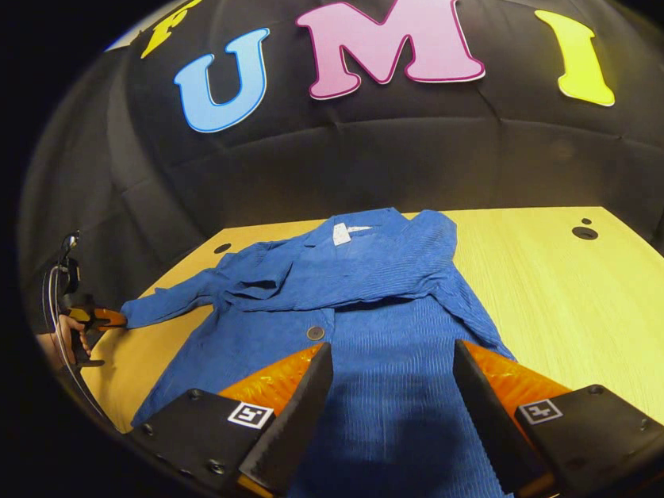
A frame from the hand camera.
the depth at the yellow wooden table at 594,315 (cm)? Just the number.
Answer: 16.4
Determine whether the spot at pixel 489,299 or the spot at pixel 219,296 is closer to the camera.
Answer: spot at pixel 489,299
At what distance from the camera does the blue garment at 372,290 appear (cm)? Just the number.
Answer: 30.8
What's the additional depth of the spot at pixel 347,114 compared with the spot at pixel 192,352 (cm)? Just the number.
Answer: 17.7
